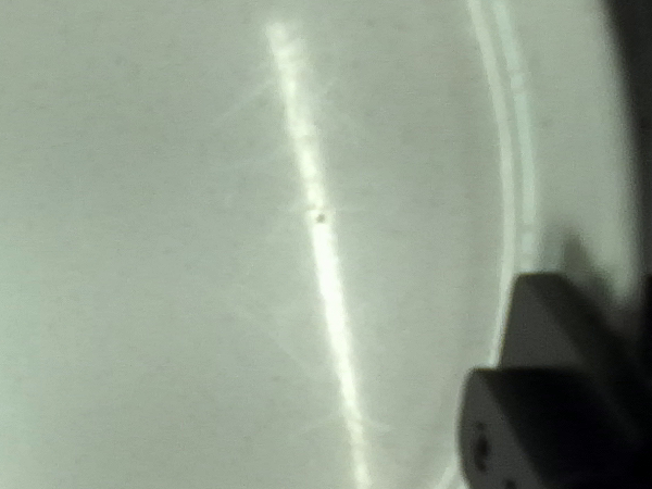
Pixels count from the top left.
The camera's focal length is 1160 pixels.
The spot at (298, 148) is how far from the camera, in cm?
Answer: 19.4
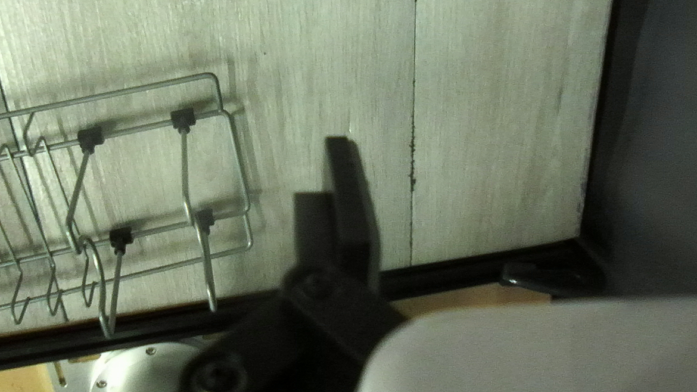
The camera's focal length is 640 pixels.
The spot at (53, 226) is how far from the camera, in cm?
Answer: 48.8
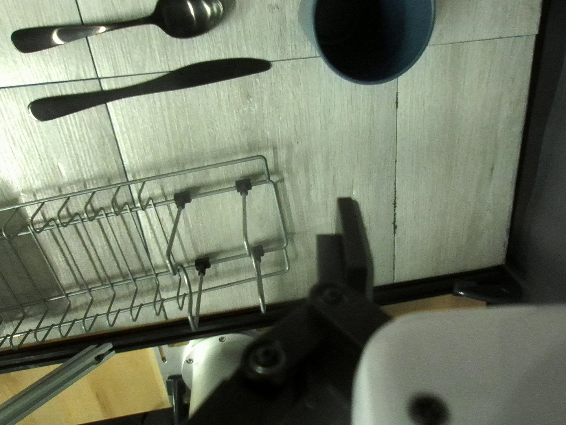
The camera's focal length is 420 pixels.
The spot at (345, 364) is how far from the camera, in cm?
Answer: 11.1
